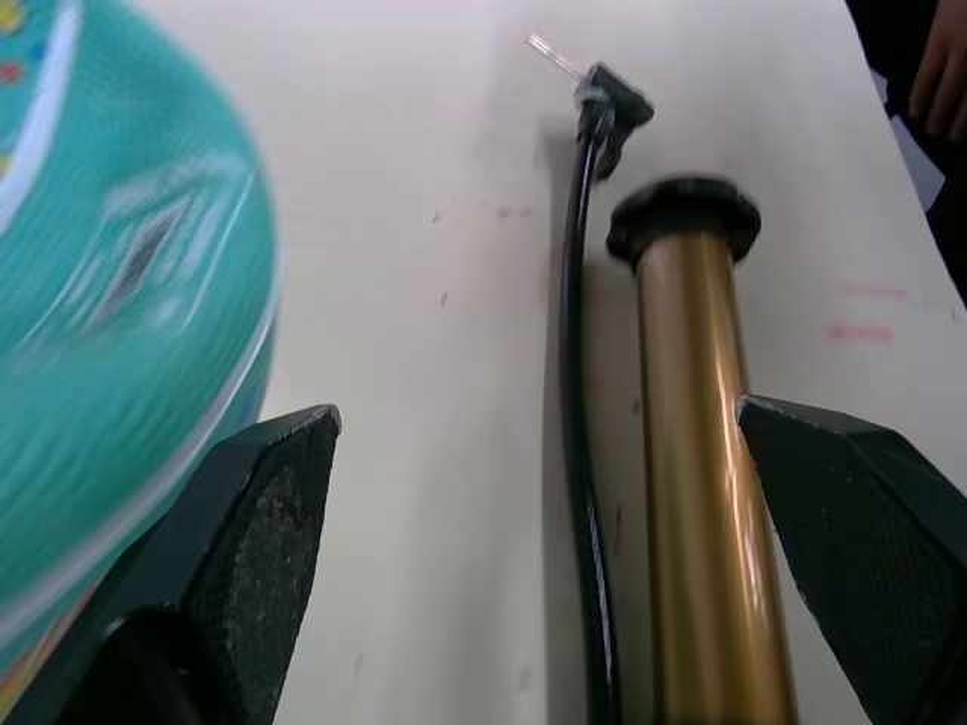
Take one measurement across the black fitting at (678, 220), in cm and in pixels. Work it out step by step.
Real size ≈ 4.3 cm
Opposite edges: (612, 224), (759, 216)
Size in the image = sqrt((759 - 612)^2 + (224 - 216)^2) = 147 px
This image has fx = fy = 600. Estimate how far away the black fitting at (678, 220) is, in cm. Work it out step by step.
Distance = focal length * real size / size in the image = 600 * 4.3 / 147 = 17.6 cm
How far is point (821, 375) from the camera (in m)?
0.185
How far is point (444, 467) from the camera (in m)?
0.167
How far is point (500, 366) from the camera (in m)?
0.185
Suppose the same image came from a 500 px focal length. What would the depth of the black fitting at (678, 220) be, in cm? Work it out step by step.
Distance = focal length * real size / size in the image = 500 * 4.3 / 147 = 14.6 cm
